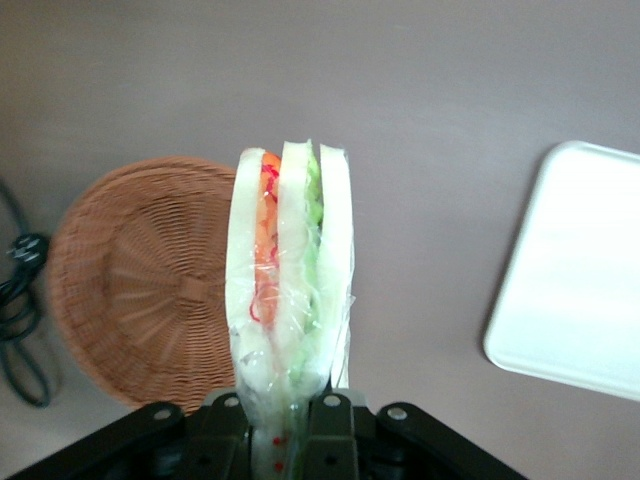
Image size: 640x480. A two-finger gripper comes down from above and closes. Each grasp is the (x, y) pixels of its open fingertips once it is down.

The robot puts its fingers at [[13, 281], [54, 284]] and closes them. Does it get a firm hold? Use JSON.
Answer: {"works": false, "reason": "misses"}

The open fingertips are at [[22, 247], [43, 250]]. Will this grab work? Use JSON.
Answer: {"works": false, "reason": "too_narrow"}

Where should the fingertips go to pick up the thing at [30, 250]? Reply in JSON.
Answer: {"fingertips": [[17, 220], [50, 278]]}

